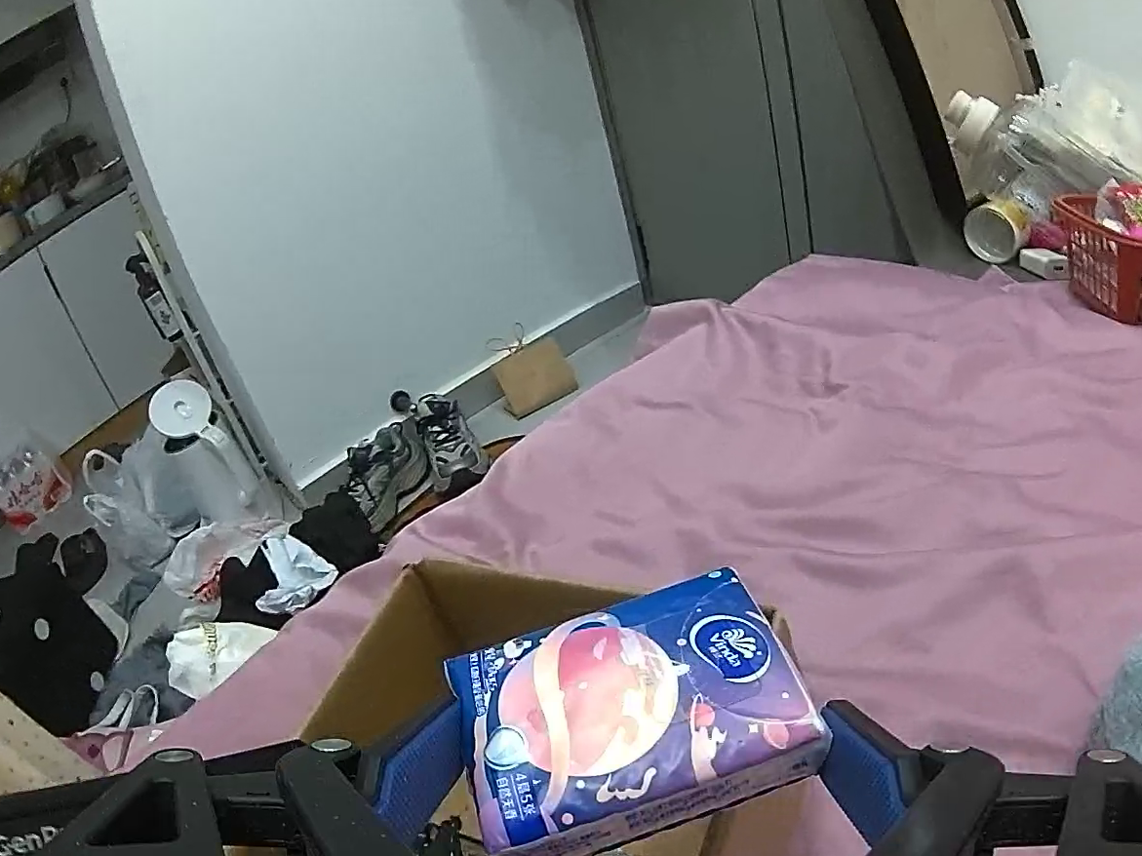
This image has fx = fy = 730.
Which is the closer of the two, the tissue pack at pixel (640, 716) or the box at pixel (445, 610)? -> tissue pack
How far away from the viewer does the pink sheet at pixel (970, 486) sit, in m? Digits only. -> 0.36
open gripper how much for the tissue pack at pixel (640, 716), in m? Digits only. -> 0.06
